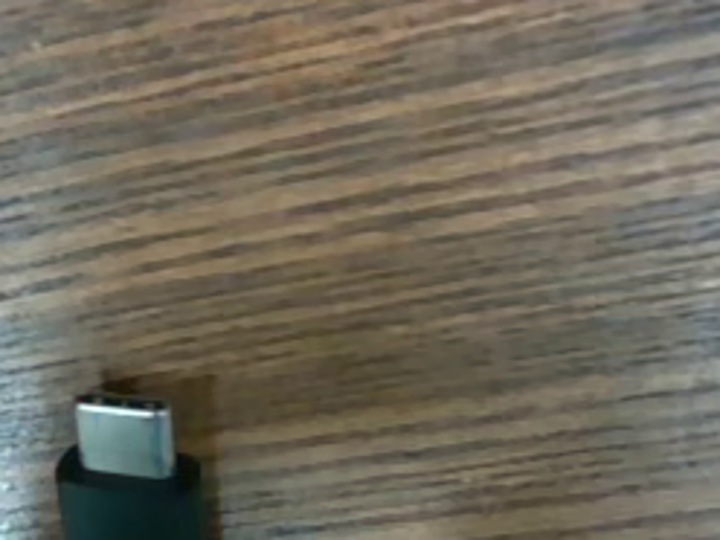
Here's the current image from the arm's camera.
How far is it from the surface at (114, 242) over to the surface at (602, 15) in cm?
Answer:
3.8 cm
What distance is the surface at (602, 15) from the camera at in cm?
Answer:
6.7 cm
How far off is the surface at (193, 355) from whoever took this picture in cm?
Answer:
7.6 cm
